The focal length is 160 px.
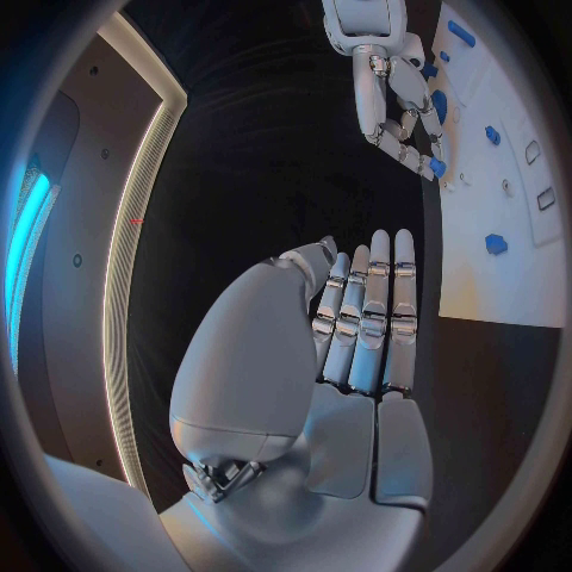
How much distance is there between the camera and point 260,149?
75.7cm

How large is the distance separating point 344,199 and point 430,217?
410 mm

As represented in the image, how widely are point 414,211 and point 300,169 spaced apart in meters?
0.523

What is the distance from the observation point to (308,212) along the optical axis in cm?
66.6

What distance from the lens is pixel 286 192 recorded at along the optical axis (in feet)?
2.287

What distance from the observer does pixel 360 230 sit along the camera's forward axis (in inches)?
24.05

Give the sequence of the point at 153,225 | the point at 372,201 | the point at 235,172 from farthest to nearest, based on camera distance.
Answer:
the point at 153,225 > the point at 235,172 > the point at 372,201

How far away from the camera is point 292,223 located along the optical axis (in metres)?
0.678

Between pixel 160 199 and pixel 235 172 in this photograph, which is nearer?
pixel 235 172

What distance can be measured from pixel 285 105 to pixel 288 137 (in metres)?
0.257

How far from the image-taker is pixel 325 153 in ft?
2.208

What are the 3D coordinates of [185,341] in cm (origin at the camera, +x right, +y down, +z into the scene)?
(-57.4, 24.3, 77.4)

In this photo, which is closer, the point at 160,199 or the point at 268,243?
the point at 268,243

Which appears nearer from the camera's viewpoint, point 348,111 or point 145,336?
point 348,111

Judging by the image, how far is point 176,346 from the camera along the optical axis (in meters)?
0.789

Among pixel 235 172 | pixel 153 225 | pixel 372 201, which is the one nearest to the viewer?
pixel 372 201

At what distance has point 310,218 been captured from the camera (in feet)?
2.173

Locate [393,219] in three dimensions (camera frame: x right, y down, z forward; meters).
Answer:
(0.439, -0.224, 0.580)

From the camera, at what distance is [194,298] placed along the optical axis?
2.544 feet

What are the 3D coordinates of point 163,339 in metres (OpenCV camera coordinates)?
(-0.785, 0.264, 0.822)

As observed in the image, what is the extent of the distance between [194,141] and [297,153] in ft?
2.788

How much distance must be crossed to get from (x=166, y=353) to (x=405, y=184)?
1.495 meters

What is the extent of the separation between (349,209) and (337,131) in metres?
0.378
